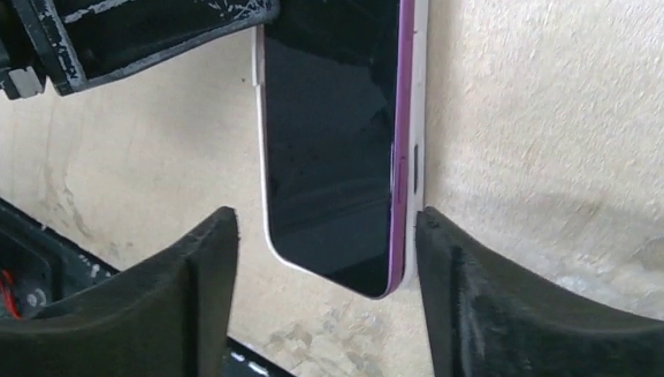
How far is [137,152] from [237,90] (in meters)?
0.09

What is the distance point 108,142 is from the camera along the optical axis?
0.997 ft

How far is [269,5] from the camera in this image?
0.19 m

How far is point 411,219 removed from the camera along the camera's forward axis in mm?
191

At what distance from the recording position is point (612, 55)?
0.498 ft

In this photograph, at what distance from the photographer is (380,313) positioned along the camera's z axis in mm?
225

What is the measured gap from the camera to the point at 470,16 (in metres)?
0.17

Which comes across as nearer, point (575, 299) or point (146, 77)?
point (575, 299)

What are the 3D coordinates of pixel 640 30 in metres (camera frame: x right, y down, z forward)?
(0.092, -0.047, 0.146)

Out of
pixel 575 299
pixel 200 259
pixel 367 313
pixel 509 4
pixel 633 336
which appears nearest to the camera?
pixel 633 336

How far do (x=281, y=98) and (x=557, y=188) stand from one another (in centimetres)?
11.1

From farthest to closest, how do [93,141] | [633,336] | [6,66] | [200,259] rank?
[93,141]
[6,66]
[200,259]
[633,336]

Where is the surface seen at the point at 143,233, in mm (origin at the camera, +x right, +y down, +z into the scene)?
(-116, 27, 307)

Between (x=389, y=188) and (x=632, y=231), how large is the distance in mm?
81

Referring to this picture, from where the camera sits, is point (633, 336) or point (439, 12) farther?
point (439, 12)

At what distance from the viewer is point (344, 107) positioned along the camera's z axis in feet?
0.62

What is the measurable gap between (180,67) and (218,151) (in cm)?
4.8

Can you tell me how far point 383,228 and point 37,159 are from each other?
286mm

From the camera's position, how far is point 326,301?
24.0 cm

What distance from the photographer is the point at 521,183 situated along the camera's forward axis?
0.18 m

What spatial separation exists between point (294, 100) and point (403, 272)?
82 millimetres

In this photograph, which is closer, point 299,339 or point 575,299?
point 575,299

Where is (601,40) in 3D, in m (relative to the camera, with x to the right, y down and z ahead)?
(0.084, -0.046, 0.152)
